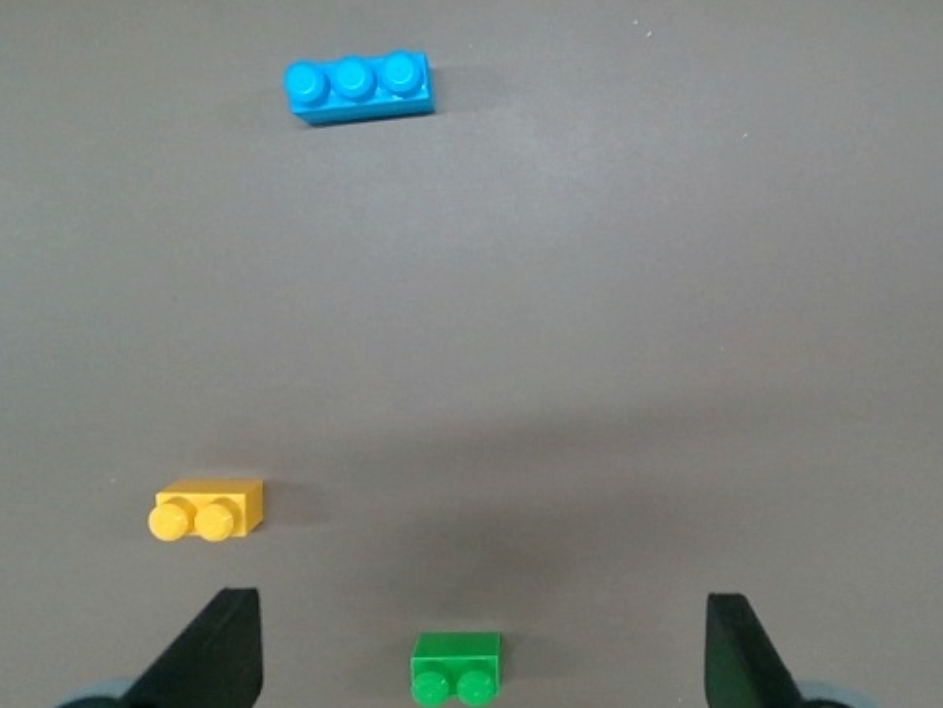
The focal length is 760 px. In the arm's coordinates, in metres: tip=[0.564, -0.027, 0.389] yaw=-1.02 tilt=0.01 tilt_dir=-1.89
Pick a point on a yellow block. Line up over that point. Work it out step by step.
Yellow block: pixel (214, 510)
Going straight down, the gripper lands at: (517, 355)
Error right in the image ≈ -0.207 m
Error up in the image ≈ -0.094 m
Image right, in the arm's axes = (cos(yaw), sin(yaw)) = (cos(-1.02), sin(-1.02)) = (0.523, -0.852)
Image up, in the arm's axes = (-sin(yaw), cos(yaw)) = (0.852, 0.523)
Move = error right × image right + error up × image up = -0.207 × (0.523, -0.852) + (-0.094) × (0.852, 0.523) = (-0.188, 0.127) m
Target = tip + move = (0.564, -0.027) + (-0.188, 0.127) = (0.376, 0.100) m
Length of the move = √((-0.188)² + 0.127²) = 0.227 m
Lined up before the move (within 0.02 m)? 0.227 ≥ 0.02, so no
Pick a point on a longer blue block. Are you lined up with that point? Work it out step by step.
Longer blue block: pixel (354, 86)
Going straight down, the gripper lands at: (517, 355)
Error right in the image ≈ -0.101 m
Error up in the image ≈ 0.187 m
Image right, in the arm's axes = (cos(yaw), sin(yaw)) = (cos(-1.02), sin(-1.02)) = (0.523, -0.852)
Image up, in the arm's axes = (-sin(yaw), cos(yaw)) = (0.852, 0.523)
Move = error right × image right + error up × image up = -0.101 × (0.523, -0.852) + 0.187 × (0.852, 0.523) = (0.107, 0.184) m
Target = tip + move = (0.564, -0.027) + (0.107, 0.184) = (0.671, 0.157) m
Length of the move = √(0.107² + 0.184²) = 0.213 m
Lined up (within 0.02 m)? 0.213 ≥ 0.02, so no
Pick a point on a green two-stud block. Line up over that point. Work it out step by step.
Green two-stud block: pixel (454, 664)
Going straight down, the gripper lands at: (517, 355)
Error right in the image ≈ -0.048 m
Error up in the image ≈ -0.214 m
Image right, in the arm's axes = (cos(yaw), sin(yaw)) = (cos(-1.02), sin(-1.02)) = (0.523, -0.852)
Image up, in the arm's axes = (-sin(yaw), cos(yaw)) = (0.852, 0.523)
Move = error right × image right + error up × image up = -0.048 × (0.523, -0.852) + (-0.214) × (0.852, 0.523) = (-0.207, -0.071) m
Target = tip + move = (0.564, -0.027) + (-0.207, -0.071) = (0.357, -0.098) m
Length of the move = √((-0.207)² + (-0.071)²) = 0.219 m
Lined up before the move (within 0.02 m)? 0.219 ≥ 0.02, so no
